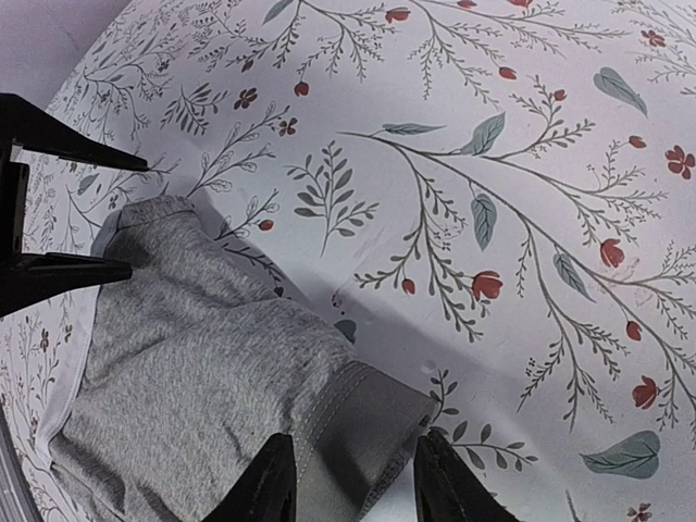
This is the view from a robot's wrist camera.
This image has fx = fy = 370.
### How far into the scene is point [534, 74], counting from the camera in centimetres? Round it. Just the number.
15

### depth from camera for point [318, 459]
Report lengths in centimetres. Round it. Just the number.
10

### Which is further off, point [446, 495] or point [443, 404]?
point [443, 404]

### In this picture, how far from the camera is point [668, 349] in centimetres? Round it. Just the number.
10

